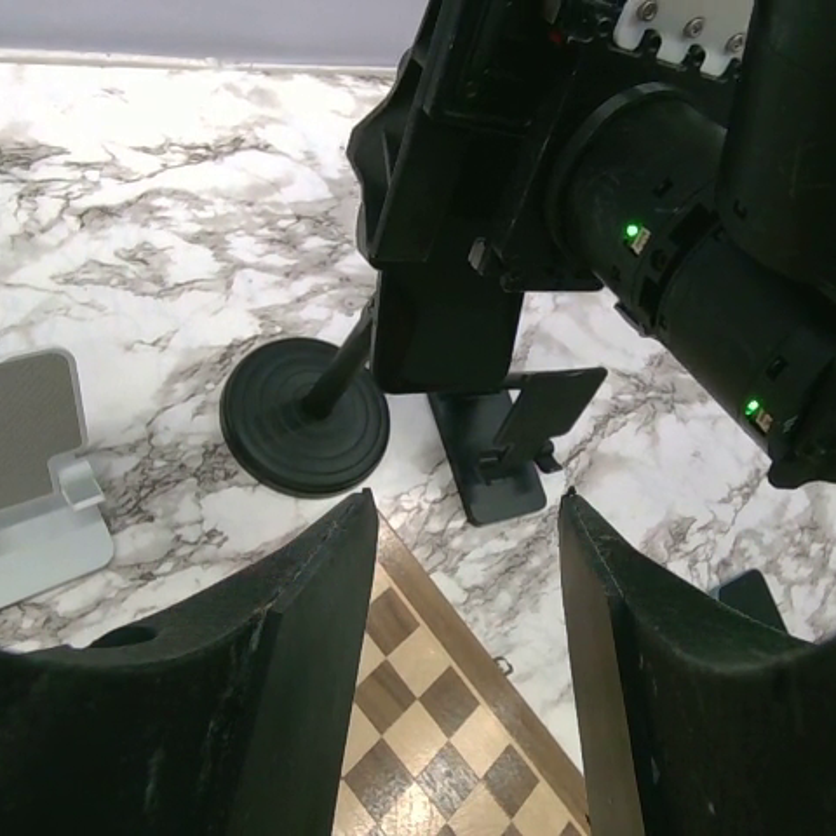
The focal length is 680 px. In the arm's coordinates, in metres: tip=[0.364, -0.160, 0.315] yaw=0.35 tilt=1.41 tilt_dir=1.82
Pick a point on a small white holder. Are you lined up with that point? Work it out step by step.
Small white holder: pixel (9, 417)
Where the gripper would land if lowered vertically: (219, 687)
Offset right in the picture ≈ -0.121 m
Offset up in the picture ≈ 0.089 m
Picture right, in the arm's axes = (cos(yaw), sin(yaw)) = (cos(0.35), sin(0.35)) = (0.939, 0.343)
Picture up, in the arm's axes = (-sin(yaw), cos(yaw)) = (-0.343, 0.939)
Move = offset right × picture right + offset up × picture up = -0.121 × (0.939, 0.343) + 0.089 × (-0.343, 0.939) = (-0.144, 0.042) m
Target = tip + move = (0.364, -0.160) + (-0.144, 0.042) = (0.220, -0.118) m
Distance to move = √((-0.144)² + 0.042²) = 0.150 m
Lined up (within 0.02 m)? 0.150 ≥ 0.02, so no
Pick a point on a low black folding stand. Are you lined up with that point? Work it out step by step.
Low black folding stand: pixel (528, 425)
Where the gripper would land if lowered vertically: (219, 687)
Offset right in the picture ≈ 0.154 m
Offset up in the picture ≈ 0.167 m
Picture right, in the arm's axes = (cos(yaw), sin(yaw)) = (cos(0.35), sin(0.35)) = (0.939, 0.343)
Picture up, in the arm's axes = (-sin(yaw), cos(yaw)) = (-0.343, 0.939)
Move = offset right × picture right + offset up × picture up = 0.154 × (0.939, 0.343) + 0.167 × (-0.343, 0.939) = (0.087, 0.210) m
Target = tip + move = (0.364, -0.160) + (0.087, 0.210) = (0.451, 0.050) m
Distance to move = √(0.087² + 0.210²) = 0.227 m
Lined up (within 0.02 m)? 0.227 ≥ 0.02, so no
